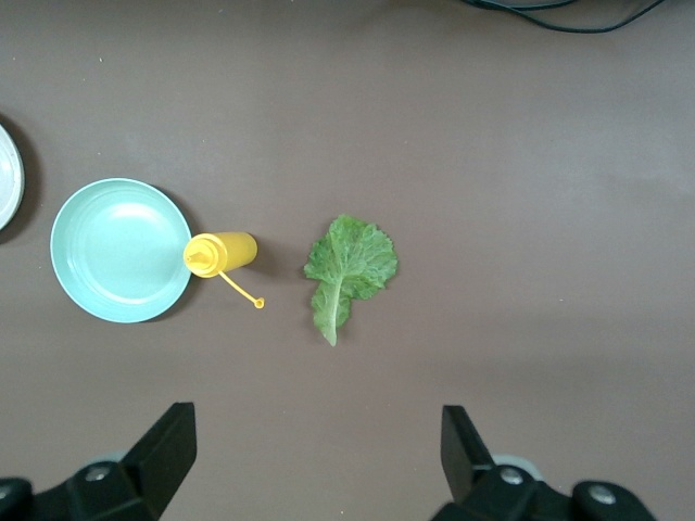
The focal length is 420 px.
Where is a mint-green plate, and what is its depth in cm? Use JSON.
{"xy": [122, 236], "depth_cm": 58.7}
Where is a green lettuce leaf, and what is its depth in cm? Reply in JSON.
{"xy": [353, 261], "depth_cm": 57.1}
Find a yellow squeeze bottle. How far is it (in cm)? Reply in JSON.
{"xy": [211, 254], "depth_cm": 43.8}
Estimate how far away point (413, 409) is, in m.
0.608
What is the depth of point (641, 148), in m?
0.563
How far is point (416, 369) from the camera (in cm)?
60.2
